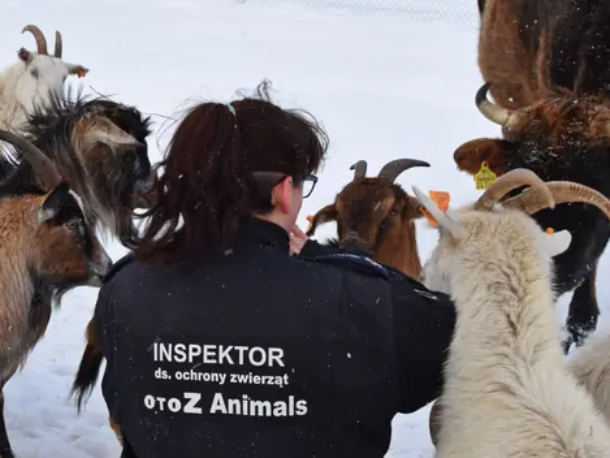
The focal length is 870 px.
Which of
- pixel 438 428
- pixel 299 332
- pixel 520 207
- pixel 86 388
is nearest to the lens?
pixel 299 332

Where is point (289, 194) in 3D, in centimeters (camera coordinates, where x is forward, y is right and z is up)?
(218, -4, 9)

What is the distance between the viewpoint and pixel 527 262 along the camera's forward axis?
2.45 m

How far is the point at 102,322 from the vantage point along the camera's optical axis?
222 centimetres

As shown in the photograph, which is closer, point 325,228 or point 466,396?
point 466,396

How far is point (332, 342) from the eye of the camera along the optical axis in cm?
203

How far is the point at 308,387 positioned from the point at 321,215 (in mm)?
2192

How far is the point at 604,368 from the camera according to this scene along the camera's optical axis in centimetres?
301

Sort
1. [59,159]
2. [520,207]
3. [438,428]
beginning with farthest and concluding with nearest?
[59,159], [520,207], [438,428]

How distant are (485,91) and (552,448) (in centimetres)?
303

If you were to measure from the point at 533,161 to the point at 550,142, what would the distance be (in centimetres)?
12

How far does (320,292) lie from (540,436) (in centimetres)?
61

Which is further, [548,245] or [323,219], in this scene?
[323,219]

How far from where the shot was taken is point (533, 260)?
246 centimetres

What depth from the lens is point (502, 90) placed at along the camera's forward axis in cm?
628

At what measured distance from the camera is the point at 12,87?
7.96 metres

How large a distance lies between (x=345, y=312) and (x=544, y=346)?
0.58m

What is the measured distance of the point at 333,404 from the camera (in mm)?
2079

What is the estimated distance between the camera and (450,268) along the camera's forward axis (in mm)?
2538

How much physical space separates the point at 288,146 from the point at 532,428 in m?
0.88

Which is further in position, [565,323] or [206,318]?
[565,323]

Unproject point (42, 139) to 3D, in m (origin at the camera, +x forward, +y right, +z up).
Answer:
(5.01, -1.54, 0.52)

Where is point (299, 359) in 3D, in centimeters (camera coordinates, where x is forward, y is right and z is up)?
(203, -1, -30)
